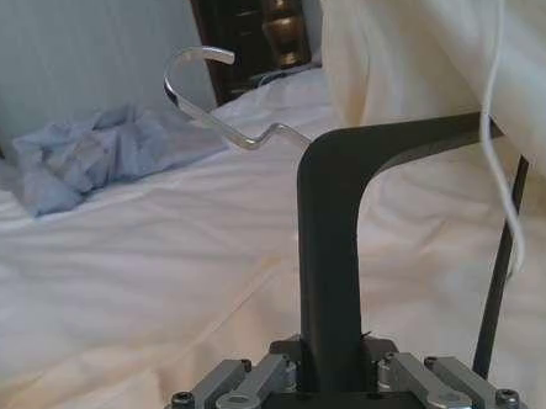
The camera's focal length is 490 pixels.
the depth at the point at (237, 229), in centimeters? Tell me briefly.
The point at (237, 229) is at a depth of 53.7 centimeters.
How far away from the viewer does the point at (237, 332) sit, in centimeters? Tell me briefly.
The distance between the lens and the point at (237, 332) is 31.5 centimeters.
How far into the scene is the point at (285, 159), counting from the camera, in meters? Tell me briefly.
From where the picture was taken, the point at (285, 159) is about 0.785 meters away.
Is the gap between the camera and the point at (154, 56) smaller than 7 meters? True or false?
true
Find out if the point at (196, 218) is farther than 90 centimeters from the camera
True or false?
false
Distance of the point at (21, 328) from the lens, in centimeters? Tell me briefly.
The z-distance from the camera to the point at (21, 328) is 42.7 centimeters.
